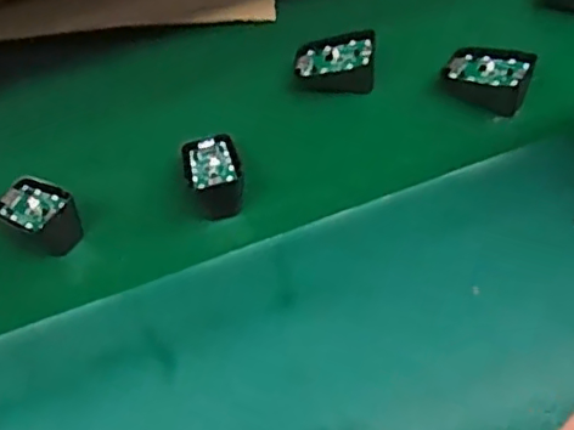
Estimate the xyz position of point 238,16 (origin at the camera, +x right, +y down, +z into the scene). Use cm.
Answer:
(-4.5, -18.6, 65.8)

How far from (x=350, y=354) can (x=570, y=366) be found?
13.8 cm

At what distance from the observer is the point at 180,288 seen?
1.590 feet

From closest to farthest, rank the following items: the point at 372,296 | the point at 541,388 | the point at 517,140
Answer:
the point at 541,388
the point at 372,296
the point at 517,140

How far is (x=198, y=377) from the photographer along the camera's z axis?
45.2 cm

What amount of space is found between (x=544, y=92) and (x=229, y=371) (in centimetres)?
34.6

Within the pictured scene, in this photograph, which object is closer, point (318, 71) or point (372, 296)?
point (372, 296)

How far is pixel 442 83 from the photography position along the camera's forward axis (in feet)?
1.944

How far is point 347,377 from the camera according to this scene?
448 mm

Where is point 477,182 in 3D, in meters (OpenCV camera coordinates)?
(0.140, -0.024, 0.516)

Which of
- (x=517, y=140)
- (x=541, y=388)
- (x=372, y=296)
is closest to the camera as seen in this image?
(x=541, y=388)

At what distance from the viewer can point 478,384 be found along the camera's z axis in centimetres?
43.8

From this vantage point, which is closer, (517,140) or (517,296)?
(517,296)

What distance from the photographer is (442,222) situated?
1.652 ft

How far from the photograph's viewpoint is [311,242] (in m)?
0.502

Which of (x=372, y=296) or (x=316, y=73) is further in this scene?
(x=316, y=73)

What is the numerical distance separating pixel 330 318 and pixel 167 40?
32.9 centimetres

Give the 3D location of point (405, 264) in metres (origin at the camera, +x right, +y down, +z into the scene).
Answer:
(0.083, 0.035, 0.490)

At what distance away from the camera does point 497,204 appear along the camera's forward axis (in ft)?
1.658

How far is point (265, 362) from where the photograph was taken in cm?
45.5

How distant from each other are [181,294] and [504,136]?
11.23 inches

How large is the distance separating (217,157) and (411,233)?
158 mm

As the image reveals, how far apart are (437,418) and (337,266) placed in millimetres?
124
